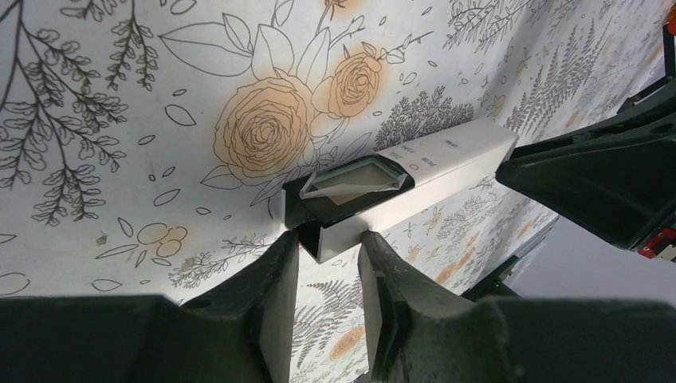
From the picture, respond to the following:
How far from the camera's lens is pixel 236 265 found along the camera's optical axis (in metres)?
0.149

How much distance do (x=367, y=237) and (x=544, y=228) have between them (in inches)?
28.45

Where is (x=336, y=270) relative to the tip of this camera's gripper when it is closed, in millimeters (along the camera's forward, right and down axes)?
(63, 0, 28)

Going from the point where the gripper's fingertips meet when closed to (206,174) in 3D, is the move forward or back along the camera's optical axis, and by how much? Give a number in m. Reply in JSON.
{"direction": "back", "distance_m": 0.035}

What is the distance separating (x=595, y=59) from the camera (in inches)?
12.50

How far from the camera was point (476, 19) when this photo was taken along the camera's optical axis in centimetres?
16.3

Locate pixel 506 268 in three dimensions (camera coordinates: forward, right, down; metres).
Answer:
(0.614, 0.301, 0.132)

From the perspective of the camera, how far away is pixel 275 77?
0.111 metres

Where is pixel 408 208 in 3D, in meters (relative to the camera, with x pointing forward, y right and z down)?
(0.158, 0.032, 0.006)

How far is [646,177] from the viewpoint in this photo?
17.5cm

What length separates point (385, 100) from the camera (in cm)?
15.3

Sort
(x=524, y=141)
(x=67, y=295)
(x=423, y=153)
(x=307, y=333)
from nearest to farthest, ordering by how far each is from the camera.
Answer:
(x=67, y=295)
(x=423, y=153)
(x=307, y=333)
(x=524, y=141)

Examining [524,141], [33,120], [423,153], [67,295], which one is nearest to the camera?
[33,120]

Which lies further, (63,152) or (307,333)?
(307,333)

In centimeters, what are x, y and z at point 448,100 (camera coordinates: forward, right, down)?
(18.8, 6.0, -5.2)

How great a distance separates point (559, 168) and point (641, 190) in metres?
0.039

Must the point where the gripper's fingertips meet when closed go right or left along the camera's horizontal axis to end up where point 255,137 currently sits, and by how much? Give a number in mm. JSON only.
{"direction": "left", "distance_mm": 27}

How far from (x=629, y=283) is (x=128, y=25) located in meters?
0.923

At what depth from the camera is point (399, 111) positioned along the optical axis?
16.4 centimetres

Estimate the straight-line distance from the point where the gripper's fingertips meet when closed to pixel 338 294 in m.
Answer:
0.097

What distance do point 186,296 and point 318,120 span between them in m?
0.090

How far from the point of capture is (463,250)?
382mm

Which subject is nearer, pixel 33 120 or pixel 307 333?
pixel 33 120

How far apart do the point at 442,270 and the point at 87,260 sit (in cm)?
33.7

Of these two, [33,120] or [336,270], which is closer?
[33,120]

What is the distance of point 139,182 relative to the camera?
0.331 feet

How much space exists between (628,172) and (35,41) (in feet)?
0.792
